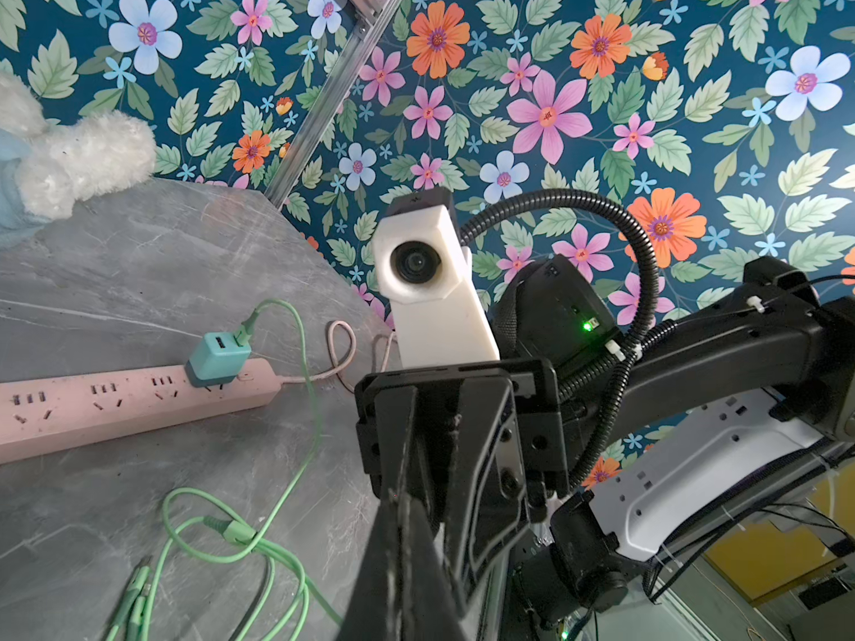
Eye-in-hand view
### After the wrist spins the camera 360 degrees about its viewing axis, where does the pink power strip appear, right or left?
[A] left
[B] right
A

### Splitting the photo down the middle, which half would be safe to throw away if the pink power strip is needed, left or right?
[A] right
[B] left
A

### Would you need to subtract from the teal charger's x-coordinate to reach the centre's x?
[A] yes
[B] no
B

